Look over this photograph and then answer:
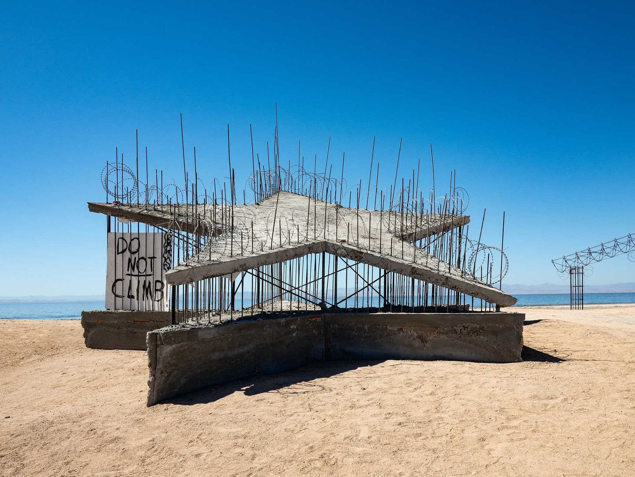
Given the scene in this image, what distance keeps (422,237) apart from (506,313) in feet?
13.7

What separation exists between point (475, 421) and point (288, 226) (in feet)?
20.3

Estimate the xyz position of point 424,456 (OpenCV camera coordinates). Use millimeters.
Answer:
(1150, 2351, 4699)

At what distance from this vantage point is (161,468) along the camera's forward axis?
4789 millimetres

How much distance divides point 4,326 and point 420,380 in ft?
51.4

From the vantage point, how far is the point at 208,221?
10555 mm

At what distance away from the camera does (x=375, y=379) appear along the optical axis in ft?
23.9

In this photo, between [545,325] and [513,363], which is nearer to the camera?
[513,363]

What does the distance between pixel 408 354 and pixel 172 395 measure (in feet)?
14.4

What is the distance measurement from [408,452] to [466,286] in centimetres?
457

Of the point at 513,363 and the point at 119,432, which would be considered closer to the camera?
the point at 119,432

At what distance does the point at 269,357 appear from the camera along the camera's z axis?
26.2 feet

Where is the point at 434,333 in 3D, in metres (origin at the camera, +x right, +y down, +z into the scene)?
(2.25, 1.82, 8.38)

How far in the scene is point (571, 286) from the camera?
23.2 metres

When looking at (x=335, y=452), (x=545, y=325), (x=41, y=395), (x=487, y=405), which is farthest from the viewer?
(x=545, y=325)

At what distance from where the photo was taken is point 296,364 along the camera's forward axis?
331 inches

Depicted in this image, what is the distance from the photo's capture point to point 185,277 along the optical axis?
287 inches

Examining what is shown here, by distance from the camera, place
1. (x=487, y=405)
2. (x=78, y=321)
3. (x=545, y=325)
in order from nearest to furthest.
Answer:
(x=487, y=405)
(x=545, y=325)
(x=78, y=321)

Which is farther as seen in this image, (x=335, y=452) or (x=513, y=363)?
(x=513, y=363)

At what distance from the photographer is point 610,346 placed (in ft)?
30.5

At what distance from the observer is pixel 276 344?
26.6 feet

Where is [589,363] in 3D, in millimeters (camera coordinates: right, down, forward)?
(4986, 2287, 8008)

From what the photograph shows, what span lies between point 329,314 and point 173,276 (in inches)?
130
